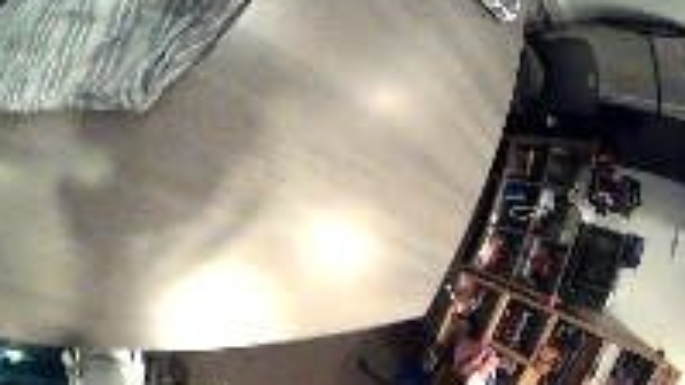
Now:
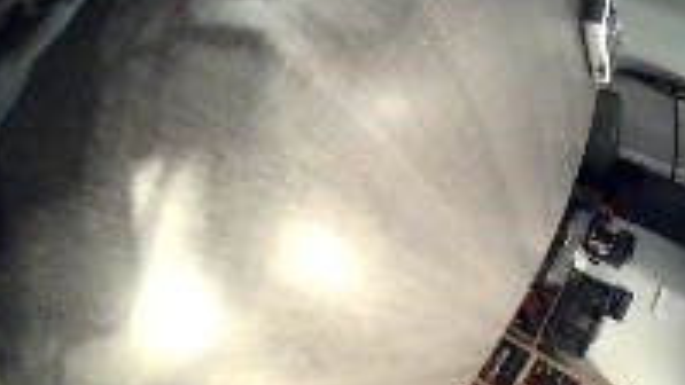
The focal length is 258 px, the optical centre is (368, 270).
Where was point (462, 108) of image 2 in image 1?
[299, 68]
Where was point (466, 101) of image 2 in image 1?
[302, 64]
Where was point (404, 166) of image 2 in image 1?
[265, 101]
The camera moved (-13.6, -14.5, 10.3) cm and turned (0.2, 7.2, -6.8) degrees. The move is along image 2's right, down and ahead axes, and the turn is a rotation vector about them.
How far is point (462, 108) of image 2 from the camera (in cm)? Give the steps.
Match in image 1: (299, 68)
Lens distortion: too large to triangulate
Depth ≈ 13.1 cm
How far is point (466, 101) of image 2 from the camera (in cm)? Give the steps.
Match in image 1: (302, 64)
Lens distortion: too large to triangulate
Depth ≈ 13.0 cm
